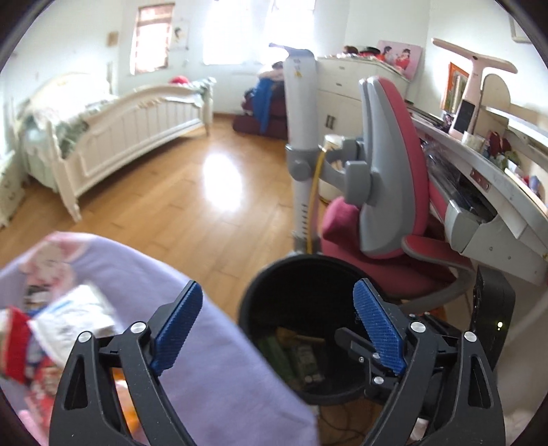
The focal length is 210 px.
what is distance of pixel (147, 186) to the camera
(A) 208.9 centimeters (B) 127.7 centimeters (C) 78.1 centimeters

(B) 127.7 centimeters

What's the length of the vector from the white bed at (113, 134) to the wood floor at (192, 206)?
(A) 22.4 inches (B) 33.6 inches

(B) 33.6 inches

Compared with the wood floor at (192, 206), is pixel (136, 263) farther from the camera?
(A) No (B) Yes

(A) No

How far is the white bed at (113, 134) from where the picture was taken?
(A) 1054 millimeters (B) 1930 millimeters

(A) 1054 millimeters

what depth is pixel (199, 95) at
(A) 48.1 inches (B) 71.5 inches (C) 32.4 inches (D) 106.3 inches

(B) 71.5 inches

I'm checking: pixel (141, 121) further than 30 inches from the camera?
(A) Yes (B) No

(A) Yes

